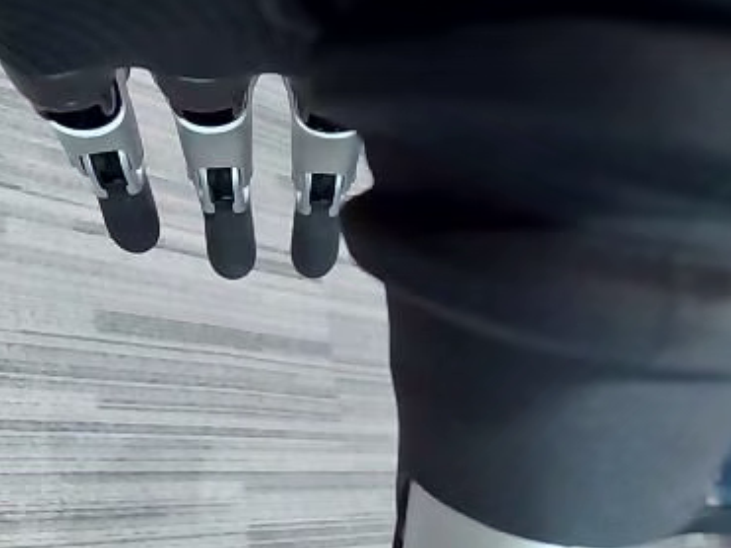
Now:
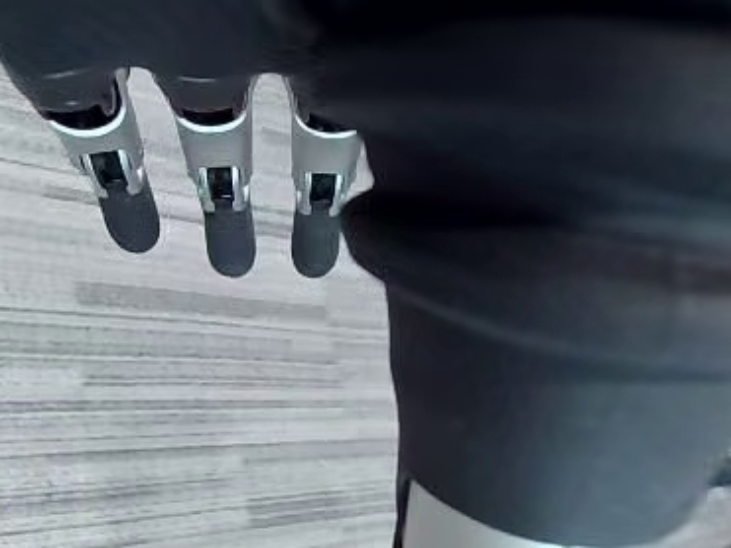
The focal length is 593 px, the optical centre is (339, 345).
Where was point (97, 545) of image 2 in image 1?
out of view
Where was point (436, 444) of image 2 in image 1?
on the gripper
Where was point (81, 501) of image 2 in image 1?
[91, 519]
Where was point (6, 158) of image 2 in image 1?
[39, 191]
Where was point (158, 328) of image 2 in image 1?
[171, 356]
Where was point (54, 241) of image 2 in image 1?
[78, 270]
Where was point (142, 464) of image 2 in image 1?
[150, 485]
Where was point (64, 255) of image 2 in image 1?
[86, 283]
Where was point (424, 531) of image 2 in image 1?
on the gripper
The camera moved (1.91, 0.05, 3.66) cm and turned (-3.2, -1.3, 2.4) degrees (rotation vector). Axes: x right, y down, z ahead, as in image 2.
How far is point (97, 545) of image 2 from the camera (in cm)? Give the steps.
Match in image 1: out of view, so can't triangulate
Depth ≈ 55.7 cm
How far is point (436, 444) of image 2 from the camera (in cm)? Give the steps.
Match in image 1: it moves with the camera, so can't triangulate
Depth ≈ 7.1 cm
